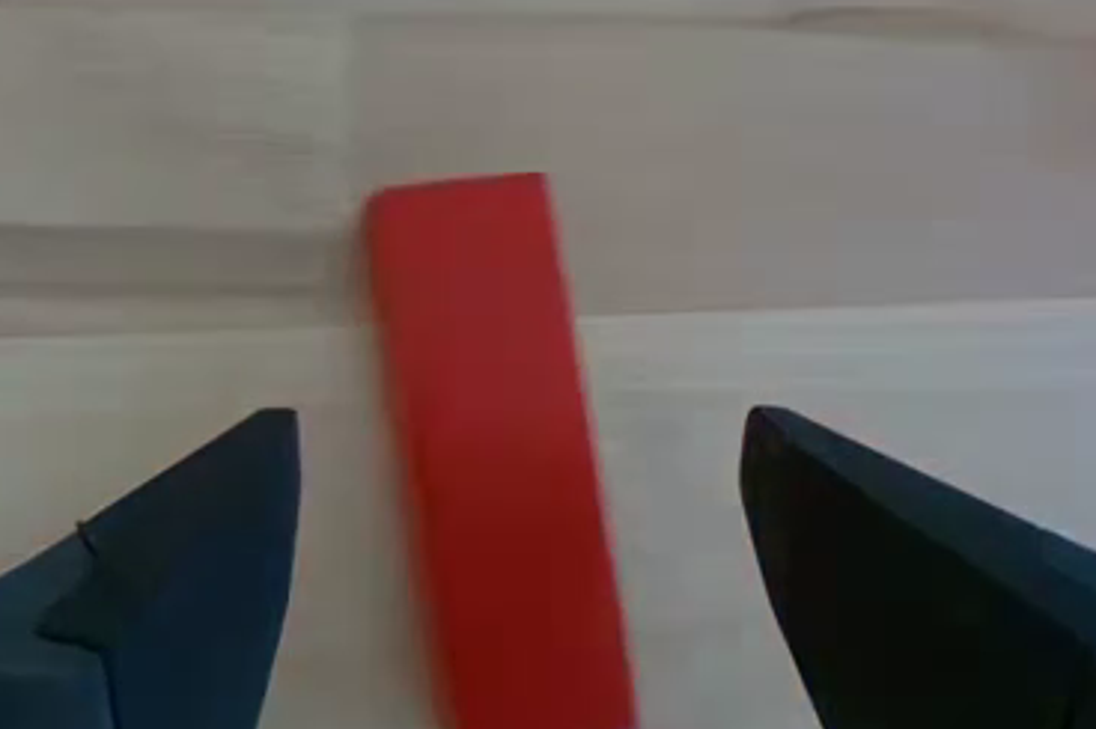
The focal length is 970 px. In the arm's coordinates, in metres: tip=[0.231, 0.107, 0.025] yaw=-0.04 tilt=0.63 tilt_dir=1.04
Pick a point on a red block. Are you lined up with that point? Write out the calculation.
Red block: at (495, 459)
Going straight down, the gripper lands at: (444, 460)
Error right in the image: about 0.007 m
Error up in the image: about 0.000 m
Image right, in the arm's axes = (cos(yaw), sin(yaw)) = (cos(-0.04), sin(-0.04)) = (0.999, -0.040)
Image up, in the arm's axes = (-sin(yaw), cos(yaw)) = (0.040, 0.999)
Move = error right * image right + error up * image up = 0.007 * (0.999, -0.040) + 0.000 * (0.040, 0.999) = (0.007, 0.000) m
Target = tip + move = (0.231, 0.107) + (0.007, 0.000) = (0.238, 0.107) m
Length of the move = sqrt(0.007^2 + 0.000^2) = 0.007 m
Lined up (within 0.02 m)? 0.007 < 0.02, so yes
